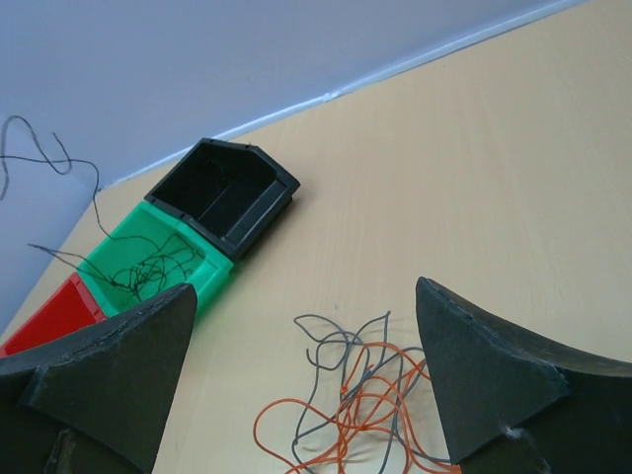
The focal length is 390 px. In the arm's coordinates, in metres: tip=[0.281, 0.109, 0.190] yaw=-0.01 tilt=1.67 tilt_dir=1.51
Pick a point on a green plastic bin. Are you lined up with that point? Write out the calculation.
Green plastic bin: at (152, 254)
Spot straight below the gripper: (436, 434)
Error right in the picture: about -0.317 m
Error up in the picture: about 0.272 m
Picture right, in the arm's axes = (cos(yaw), sin(yaw)) = (cos(-0.01), sin(-0.01)) = (1.000, -0.010)
Picture up, in the arm's axes = (-sin(yaw), cos(yaw)) = (0.010, 1.000)
Move = error right * picture right + error up * picture up = -0.317 * (1.000, -0.010) + 0.272 * (0.010, 1.000) = (-0.314, 0.275) m
New position = tip + move = (0.281, 0.109) + (-0.314, 0.275) = (-0.033, 0.384) m
Distance to move = sqrt((-0.314)^2 + 0.275^2) = 0.417 m
Lined up (within 0.02 m)? 0.417 >= 0.02, so no
